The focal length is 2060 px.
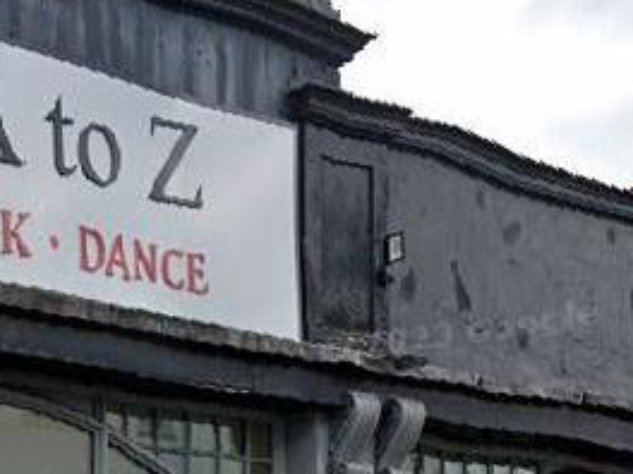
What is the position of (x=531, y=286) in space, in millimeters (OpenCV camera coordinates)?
(1321, 310, 13045)

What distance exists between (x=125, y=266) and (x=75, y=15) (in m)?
1.27

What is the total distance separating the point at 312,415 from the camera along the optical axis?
11.1 meters

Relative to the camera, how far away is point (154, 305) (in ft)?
33.7

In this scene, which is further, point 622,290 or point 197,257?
point 622,290

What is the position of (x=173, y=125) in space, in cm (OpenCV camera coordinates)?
(-73, -57, 1064)

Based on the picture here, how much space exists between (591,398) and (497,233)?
1.19 m

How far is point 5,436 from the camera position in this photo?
380 inches

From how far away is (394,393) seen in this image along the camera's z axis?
1152 centimetres

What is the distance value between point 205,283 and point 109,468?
1122 mm

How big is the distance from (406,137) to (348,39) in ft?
2.53

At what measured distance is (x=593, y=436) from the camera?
1304 cm

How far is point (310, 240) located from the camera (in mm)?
11348

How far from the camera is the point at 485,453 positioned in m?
12.5

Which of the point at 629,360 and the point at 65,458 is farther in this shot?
the point at 629,360

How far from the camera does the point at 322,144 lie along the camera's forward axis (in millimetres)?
11555

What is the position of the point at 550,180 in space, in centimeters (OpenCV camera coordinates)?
(146, -35, 1330)

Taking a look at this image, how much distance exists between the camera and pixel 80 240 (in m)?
9.95

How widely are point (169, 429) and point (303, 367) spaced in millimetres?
849

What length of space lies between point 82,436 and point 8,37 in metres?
1.98
